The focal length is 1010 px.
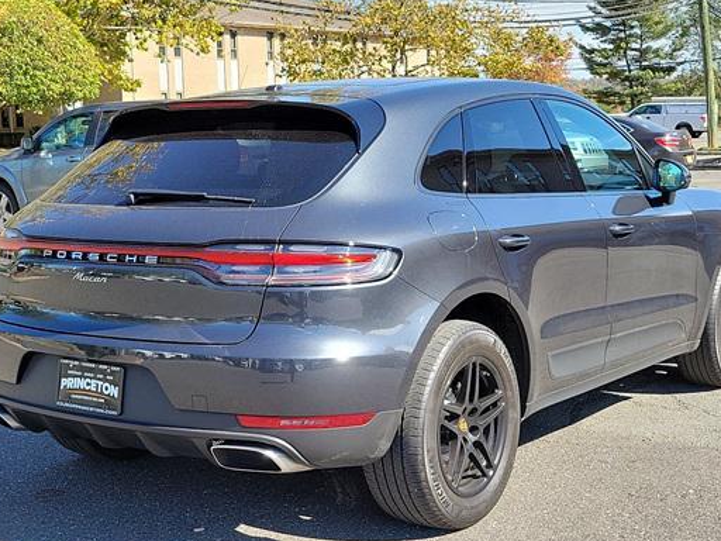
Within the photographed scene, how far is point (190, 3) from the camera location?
109ft

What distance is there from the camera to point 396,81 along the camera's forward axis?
461 cm

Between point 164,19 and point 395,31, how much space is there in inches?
476

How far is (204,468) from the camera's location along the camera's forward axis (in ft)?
15.5

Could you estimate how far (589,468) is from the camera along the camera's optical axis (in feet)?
15.1

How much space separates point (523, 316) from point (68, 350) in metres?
1.83

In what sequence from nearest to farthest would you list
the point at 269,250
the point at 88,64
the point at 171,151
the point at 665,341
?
the point at 269,250 < the point at 171,151 < the point at 665,341 < the point at 88,64

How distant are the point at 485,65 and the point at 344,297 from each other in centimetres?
2254

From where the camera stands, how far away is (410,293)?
361cm

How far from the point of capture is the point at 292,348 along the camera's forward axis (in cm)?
339

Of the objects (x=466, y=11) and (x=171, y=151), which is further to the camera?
(x=466, y=11)

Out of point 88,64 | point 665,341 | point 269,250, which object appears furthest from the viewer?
point 88,64

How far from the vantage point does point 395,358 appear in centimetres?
355

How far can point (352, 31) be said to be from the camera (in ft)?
80.4

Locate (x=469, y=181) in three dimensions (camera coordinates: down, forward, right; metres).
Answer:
(-0.37, 4.16, 0.45)

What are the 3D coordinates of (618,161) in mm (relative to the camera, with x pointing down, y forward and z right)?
(-565, 5215, 1337)

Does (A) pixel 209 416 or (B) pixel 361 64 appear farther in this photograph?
(B) pixel 361 64

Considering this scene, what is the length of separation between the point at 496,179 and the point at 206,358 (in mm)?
1568

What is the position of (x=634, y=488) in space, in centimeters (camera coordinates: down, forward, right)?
(94, 433, 118)

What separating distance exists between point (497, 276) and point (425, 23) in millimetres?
20503

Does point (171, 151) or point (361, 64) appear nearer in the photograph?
point (171, 151)

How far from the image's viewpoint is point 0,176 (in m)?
14.8

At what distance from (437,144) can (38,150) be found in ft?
38.7
